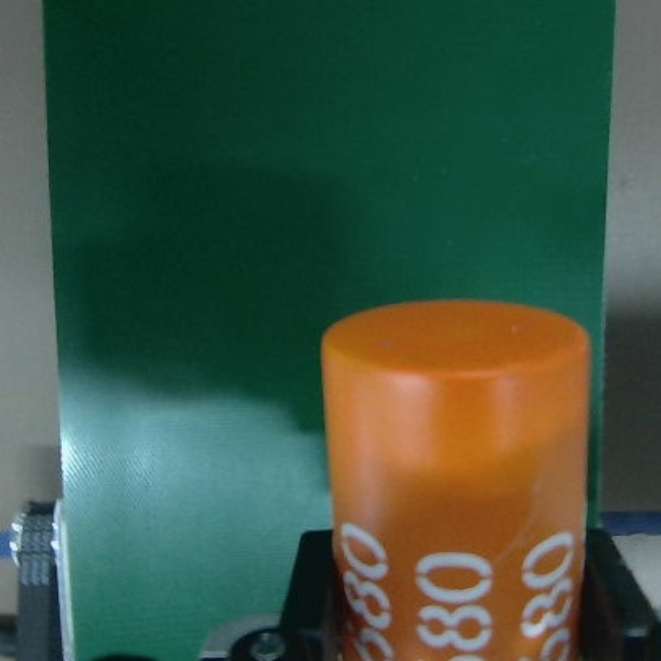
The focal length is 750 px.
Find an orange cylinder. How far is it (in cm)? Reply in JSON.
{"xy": [457, 398], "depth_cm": 11.5}
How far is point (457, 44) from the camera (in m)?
0.20
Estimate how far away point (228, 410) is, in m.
0.20
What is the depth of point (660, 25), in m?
0.28
